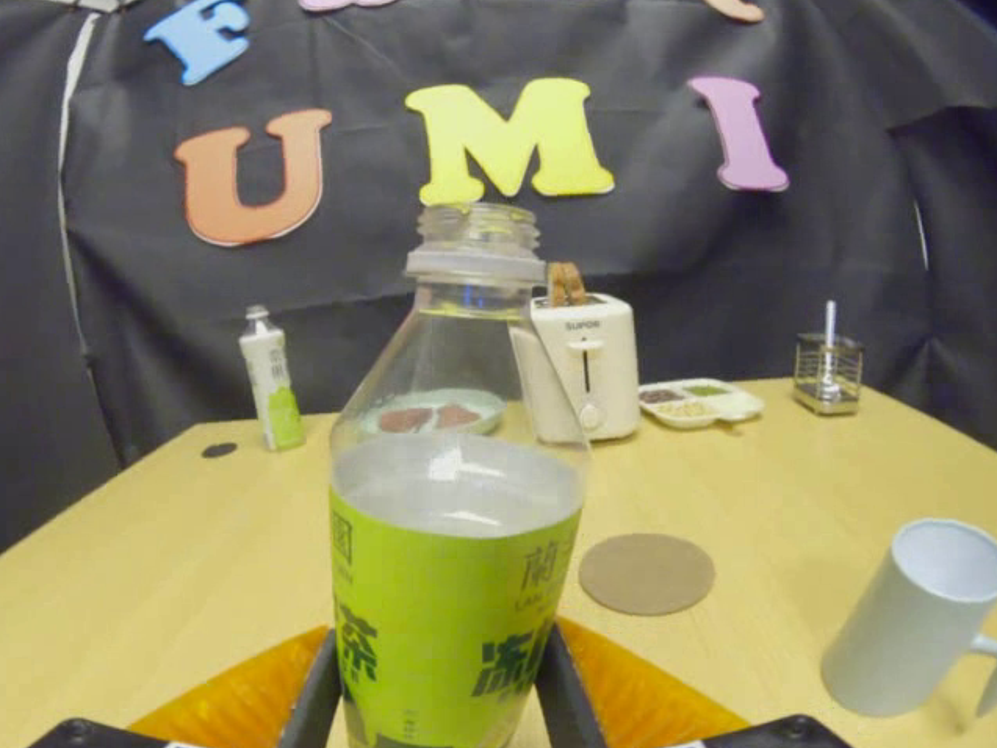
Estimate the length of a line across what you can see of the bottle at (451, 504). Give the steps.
True span: about 5.4 cm
Edges: (331, 504), (581, 504)
Span in the image = 581 - 331 = 250 px
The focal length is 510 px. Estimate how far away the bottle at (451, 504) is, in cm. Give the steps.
Depth = focal length * true span / span in the image = 510 * 5.4 / 250 = 11.0 cm
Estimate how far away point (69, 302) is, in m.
0.754
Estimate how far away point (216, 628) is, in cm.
30.5
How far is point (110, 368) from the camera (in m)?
0.828
